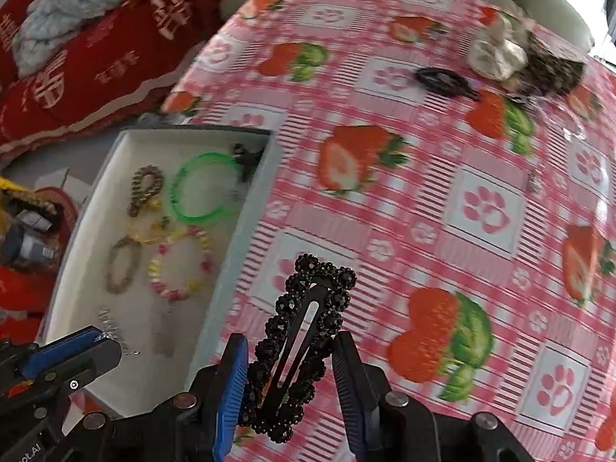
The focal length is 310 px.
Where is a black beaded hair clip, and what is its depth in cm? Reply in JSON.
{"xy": [322, 283], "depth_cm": 12.9}
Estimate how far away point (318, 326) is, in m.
0.12
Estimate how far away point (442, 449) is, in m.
0.06
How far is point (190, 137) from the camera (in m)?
0.30
